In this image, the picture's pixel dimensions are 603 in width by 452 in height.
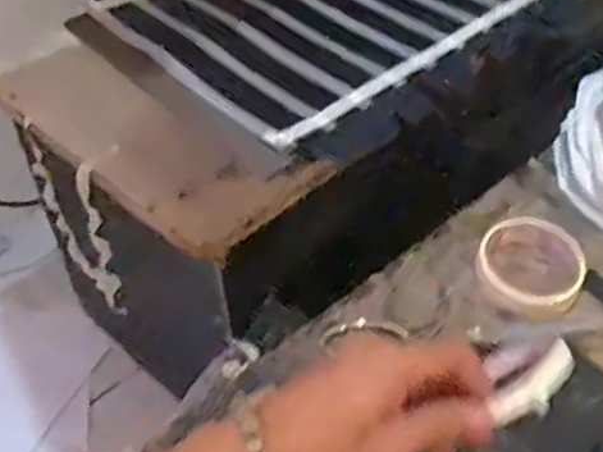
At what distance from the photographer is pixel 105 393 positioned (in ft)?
3.430

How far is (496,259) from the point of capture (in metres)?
0.666

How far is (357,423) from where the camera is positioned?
15.99 inches

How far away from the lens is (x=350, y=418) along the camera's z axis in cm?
40.5

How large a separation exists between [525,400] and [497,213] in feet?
0.987

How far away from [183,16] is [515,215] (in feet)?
1.162

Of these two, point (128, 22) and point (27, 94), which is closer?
point (128, 22)

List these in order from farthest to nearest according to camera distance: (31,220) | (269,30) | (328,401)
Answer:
1. (31,220)
2. (269,30)
3. (328,401)

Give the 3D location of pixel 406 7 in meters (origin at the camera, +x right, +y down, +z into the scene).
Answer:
(0.117, -0.245, 0.851)

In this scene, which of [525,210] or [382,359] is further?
[525,210]

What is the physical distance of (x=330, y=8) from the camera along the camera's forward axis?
2.649 ft

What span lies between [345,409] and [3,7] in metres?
0.909

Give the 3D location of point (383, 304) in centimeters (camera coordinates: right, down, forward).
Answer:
(6.8, 6.5, 64.2)

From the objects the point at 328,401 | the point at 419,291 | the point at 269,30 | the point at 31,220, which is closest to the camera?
the point at 328,401

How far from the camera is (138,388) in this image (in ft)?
3.466

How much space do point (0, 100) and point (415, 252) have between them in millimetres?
463

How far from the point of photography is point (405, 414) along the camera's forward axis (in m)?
0.413

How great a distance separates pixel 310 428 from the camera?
1.315ft

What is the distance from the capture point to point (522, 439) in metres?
0.546

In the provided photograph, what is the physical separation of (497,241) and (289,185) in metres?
0.189

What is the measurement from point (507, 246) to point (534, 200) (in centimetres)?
7.5

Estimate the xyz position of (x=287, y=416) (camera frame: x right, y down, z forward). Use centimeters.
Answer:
(-0.7, 9.7, 40.0)
